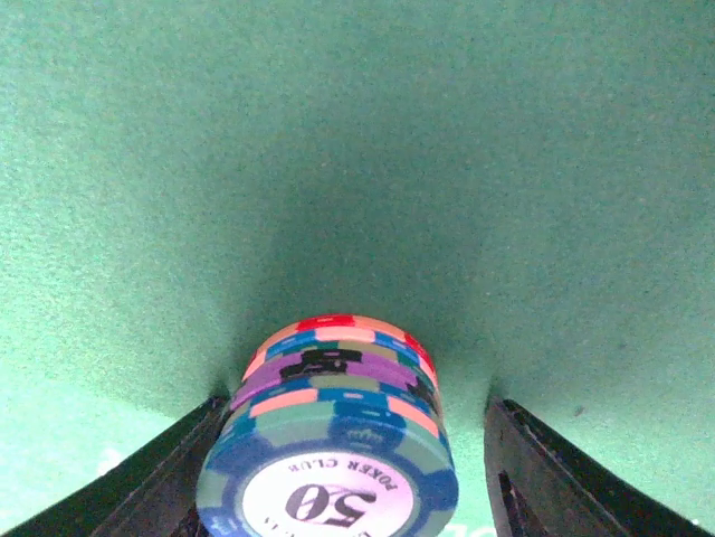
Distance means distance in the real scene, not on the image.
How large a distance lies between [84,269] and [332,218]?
0.044 meters

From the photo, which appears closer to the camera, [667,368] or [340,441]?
[340,441]

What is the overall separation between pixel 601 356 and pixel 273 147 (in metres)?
0.077

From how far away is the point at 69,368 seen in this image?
87 millimetres

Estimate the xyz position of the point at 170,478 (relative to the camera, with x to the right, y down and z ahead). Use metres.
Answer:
(-0.029, 0.033, 0.067)

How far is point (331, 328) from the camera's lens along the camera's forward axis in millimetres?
78

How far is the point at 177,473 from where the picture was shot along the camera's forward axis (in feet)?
0.228

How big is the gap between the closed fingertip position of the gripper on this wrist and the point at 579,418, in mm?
50

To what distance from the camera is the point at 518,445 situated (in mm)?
81

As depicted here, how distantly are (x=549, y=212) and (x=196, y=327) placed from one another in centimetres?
6.7

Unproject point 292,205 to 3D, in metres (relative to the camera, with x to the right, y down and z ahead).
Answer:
(-0.010, -0.010, 0.071)

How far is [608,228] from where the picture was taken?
2.94 inches

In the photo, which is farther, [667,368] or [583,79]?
[667,368]

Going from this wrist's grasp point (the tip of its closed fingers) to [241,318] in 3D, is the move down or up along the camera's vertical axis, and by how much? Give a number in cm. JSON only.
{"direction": "up", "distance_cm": 2.5}

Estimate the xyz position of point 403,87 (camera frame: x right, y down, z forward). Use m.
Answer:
(0.007, -0.026, 0.062)

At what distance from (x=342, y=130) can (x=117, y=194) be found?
0.121 ft

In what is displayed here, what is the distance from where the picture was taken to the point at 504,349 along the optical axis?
0.088 metres

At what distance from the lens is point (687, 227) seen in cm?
7.5

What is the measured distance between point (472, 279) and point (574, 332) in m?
0.026

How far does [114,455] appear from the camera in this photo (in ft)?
0.330

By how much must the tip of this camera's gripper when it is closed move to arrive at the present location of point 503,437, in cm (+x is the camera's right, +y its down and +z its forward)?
(2.9, 0.1, -0.4)

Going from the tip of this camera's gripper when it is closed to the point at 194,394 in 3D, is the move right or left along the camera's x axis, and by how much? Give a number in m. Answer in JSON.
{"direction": "left", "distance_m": 0.035}

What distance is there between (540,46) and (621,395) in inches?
3.02

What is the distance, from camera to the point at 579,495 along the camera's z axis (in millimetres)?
61
